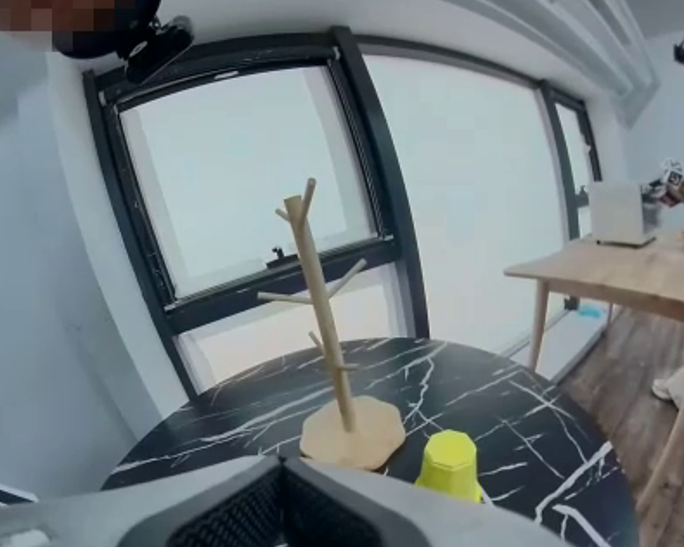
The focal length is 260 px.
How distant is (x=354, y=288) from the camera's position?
1035 mm

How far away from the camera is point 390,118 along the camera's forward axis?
106.9 cm

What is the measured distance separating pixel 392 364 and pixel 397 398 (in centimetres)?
12.0

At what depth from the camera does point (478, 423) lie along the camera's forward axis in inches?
12.74

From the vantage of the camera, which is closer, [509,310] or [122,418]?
[122,418]

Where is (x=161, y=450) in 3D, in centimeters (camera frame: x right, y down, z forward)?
(-33.1, 32.9, 34.0)

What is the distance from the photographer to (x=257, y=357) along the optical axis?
34.96 inches

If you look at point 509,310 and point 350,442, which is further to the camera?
point 509,310

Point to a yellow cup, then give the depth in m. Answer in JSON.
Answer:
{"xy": [451, 463], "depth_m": 0.197}

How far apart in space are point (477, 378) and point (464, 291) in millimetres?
948

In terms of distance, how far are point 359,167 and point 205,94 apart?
0.618 meters

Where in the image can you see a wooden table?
(643, 270)

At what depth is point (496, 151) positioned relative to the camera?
1388mm

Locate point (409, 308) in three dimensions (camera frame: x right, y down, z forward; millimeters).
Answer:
(278, 139, 1073)

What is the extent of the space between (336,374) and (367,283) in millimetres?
748

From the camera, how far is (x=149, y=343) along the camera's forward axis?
558mm

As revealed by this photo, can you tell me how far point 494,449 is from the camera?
27.2 cm

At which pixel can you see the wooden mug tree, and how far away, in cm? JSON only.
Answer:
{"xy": [324, 312], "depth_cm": 31.3}

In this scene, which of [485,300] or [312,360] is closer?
[312,360]

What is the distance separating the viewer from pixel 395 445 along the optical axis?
1.004 ft
